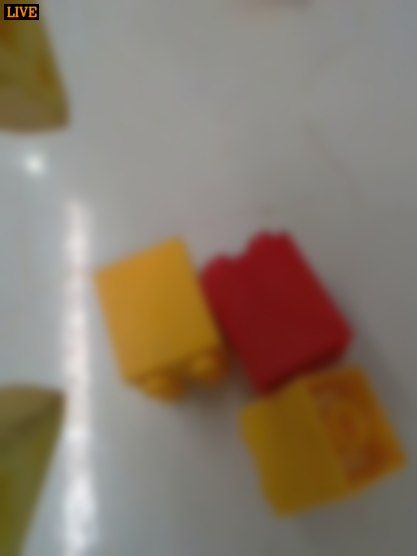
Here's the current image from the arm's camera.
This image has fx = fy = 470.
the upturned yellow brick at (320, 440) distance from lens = 4.9 inches
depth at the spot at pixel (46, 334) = 7.2 inches
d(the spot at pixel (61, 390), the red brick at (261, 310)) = 3.3 inches
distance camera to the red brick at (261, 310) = 5.5 inches
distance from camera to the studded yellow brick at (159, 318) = 5.7 inches
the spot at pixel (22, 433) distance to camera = 2.9 inches
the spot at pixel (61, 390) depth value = 6.9 inches
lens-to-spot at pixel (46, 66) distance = 3.1 inches
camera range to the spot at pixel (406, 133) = 7.3 inches
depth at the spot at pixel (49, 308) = 7.4 inches
